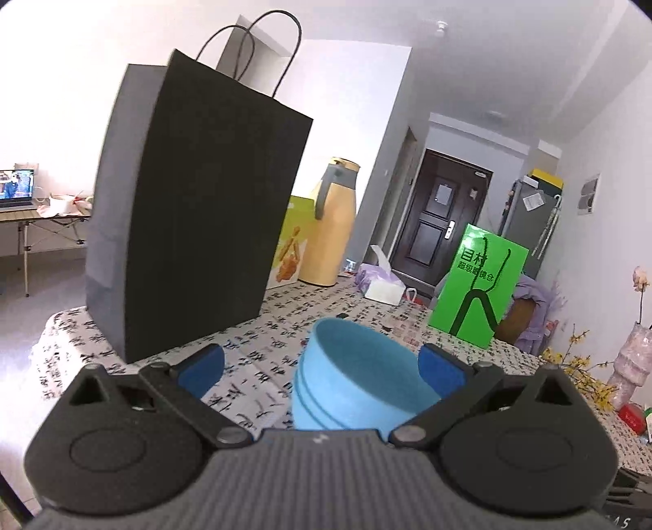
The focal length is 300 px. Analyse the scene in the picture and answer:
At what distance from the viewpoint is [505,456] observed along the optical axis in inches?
1.81

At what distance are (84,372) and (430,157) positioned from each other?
550.0 centimetres

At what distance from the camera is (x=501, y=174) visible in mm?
4282

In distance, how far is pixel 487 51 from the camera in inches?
77.71

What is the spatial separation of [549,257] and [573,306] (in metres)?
1.09

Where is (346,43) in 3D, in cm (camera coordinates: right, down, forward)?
(28.2, -265.1, 281.8)

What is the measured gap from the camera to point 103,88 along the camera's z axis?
1552 millimetres

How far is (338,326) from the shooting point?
305 mm

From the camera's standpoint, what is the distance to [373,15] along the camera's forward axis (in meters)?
2.14

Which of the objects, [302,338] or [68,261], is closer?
[302,338]

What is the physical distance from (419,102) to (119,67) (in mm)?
3643

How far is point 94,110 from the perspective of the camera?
159.5cm

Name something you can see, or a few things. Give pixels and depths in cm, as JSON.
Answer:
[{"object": "tall black paper bag", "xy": [195, 228], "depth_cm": 31.9}]

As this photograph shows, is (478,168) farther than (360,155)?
Yes

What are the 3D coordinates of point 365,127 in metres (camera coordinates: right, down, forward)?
(0.444, -1.482, 2.891)

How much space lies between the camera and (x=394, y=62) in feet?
8.68

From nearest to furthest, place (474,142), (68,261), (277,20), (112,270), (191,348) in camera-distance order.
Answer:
(112,270) → (191,348) → (68,261) → (277,20) → (474,142)

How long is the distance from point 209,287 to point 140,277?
0.11 meters
